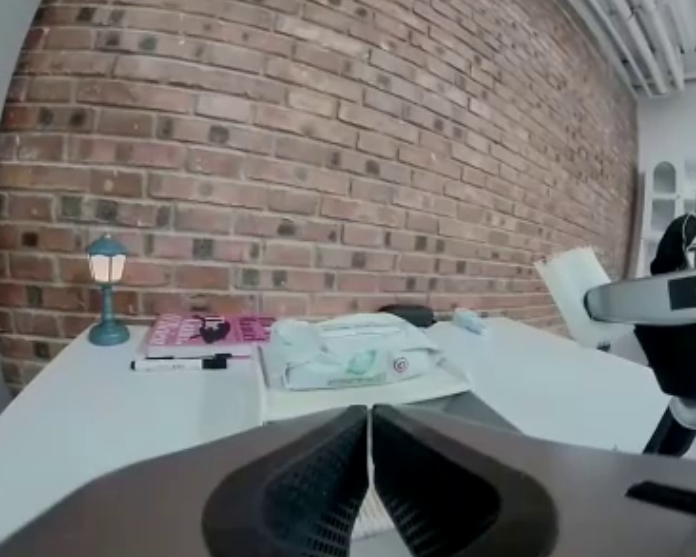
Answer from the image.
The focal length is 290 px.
> Which object, point <611, 187> or point <455, 445>, has more distance to the camera?
Point <611, 187>
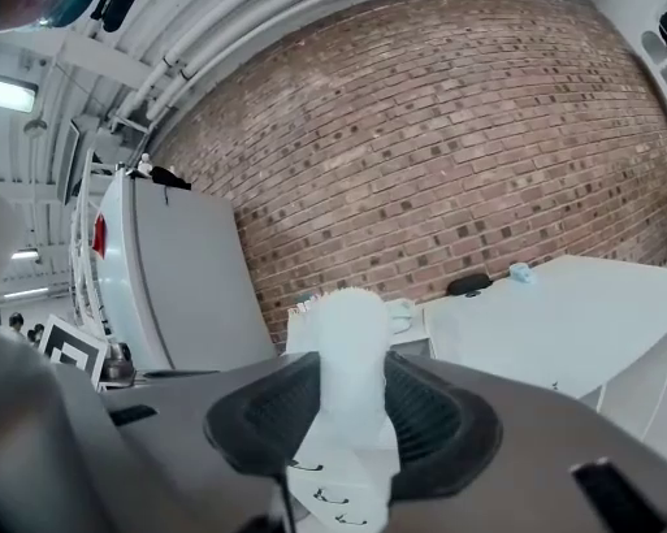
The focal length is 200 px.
> Which object, point <263, 239> or point <336, 312>, has more distance to the camera?
Point <263, 239>
